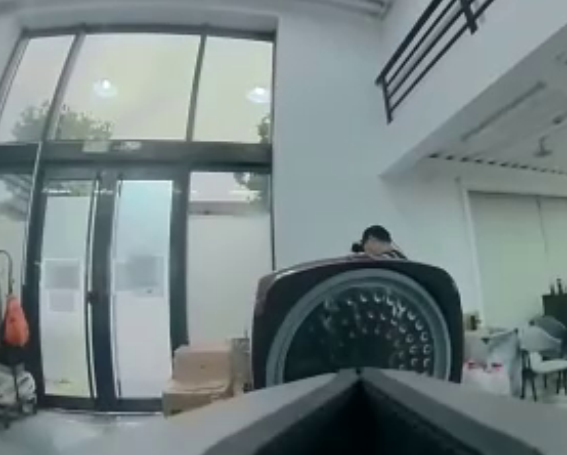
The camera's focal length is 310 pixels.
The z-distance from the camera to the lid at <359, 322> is 1.1 feet.
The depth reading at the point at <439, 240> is 10.5 feet.
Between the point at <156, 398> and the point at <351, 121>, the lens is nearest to the point at <156, 398>.
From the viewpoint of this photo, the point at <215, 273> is 10.4 feet away.
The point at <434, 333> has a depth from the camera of 1.1 feet.
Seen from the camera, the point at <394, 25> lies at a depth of 10.6 feet.
